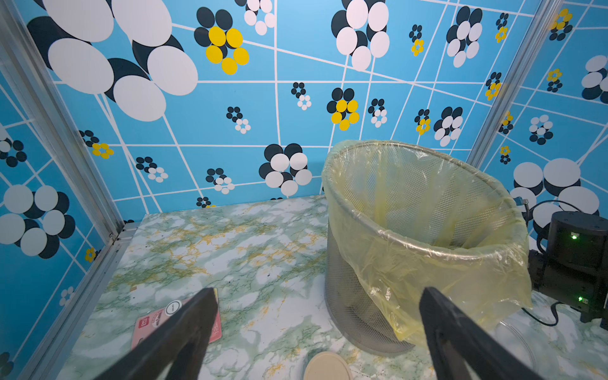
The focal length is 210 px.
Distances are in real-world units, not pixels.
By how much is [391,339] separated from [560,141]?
725 millimetres

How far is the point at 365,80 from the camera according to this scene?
584 mm

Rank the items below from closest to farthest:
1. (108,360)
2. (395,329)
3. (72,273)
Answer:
1. (395,329)
2. (108,360)
3. (72,273)

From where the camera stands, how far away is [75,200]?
477 mm

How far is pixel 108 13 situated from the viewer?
1.280 feet

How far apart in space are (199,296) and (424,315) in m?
0.09

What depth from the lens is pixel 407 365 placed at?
368 mm

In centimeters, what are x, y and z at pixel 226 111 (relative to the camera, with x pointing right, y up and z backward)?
(-22.0, 15.8, -53.4)

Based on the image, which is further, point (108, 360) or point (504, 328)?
point (504, 328)

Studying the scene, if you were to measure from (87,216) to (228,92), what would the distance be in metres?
0.43

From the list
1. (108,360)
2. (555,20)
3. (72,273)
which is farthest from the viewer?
(555,20)

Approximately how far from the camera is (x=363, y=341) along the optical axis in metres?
0.38

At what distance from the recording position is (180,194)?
60.5 centimetres

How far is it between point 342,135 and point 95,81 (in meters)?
0.58

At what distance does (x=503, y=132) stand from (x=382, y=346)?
0.80m

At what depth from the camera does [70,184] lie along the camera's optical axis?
465 mm

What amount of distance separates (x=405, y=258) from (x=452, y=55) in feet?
2.12

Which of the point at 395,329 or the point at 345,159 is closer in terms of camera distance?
the point at 395,329

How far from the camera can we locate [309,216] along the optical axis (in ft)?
2.14

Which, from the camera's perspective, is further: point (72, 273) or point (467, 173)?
point (72, 273)

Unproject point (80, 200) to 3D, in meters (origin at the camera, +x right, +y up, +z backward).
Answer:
(-0.539, -0.047, -0.489)

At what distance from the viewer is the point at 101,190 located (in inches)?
20.62

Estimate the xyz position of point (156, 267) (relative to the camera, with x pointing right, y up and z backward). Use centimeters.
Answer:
(-35.2, -18.6, -47.3)
